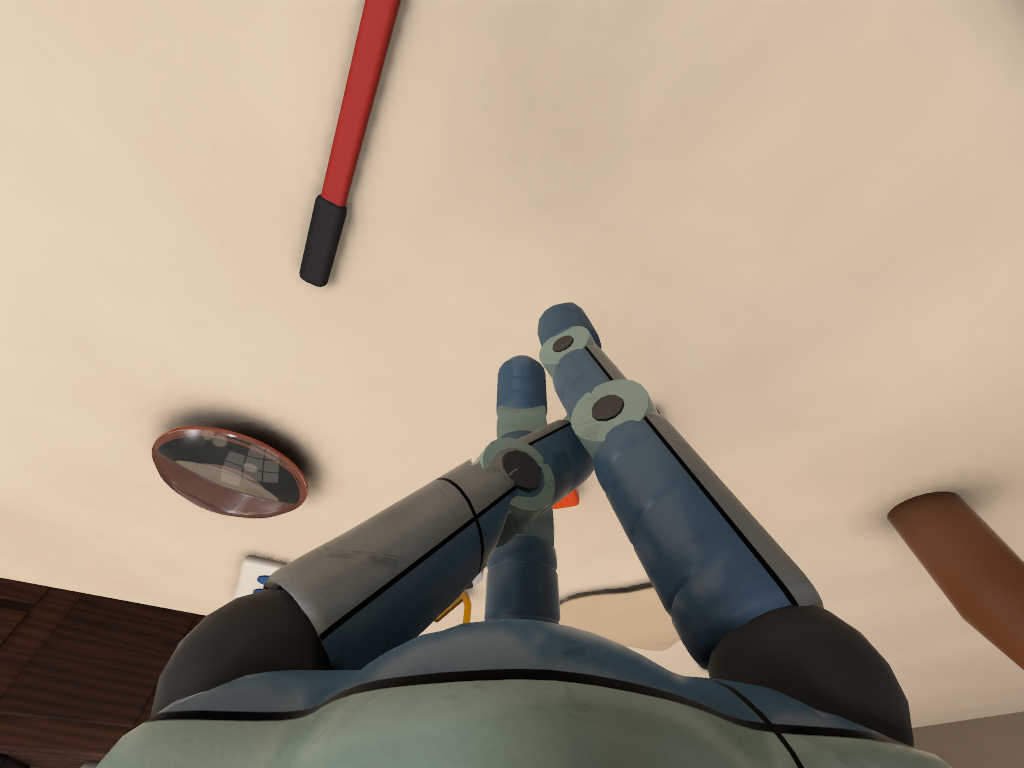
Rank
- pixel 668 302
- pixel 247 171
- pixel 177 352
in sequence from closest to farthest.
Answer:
pixel 247 171, pixel 668 302, pixel 177 352

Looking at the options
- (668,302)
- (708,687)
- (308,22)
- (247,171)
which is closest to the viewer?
(708,687)

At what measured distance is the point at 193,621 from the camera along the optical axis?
1.42 meters

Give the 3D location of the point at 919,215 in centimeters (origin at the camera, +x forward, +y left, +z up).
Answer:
(21.2, -21.7, 9.0)

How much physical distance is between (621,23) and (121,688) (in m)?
1.97

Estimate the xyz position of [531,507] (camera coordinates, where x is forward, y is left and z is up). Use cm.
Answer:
(7.8, -0.4, -2.4)

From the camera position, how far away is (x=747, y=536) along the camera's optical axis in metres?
0.05

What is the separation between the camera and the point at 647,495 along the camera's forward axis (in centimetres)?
6.5

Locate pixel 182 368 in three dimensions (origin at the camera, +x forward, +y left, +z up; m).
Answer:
(0.292, 0.241, 0.011)

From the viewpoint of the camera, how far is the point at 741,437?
12.92 inches

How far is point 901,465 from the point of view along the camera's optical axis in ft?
1.14

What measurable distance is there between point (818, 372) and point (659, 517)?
11.62 inches

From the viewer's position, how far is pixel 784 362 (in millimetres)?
277

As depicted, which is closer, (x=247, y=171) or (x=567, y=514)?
(x=247, y=171)

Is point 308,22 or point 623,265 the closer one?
point 308,22

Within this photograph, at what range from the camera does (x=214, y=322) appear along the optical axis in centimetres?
26.5

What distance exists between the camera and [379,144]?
0.20 meters

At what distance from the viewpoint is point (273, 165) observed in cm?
20.3

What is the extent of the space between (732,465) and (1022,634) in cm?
22.4

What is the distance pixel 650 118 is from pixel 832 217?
11.6 centimetres

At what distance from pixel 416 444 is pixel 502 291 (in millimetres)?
164

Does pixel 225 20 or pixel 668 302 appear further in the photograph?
pixel 668 302

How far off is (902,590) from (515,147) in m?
0.70
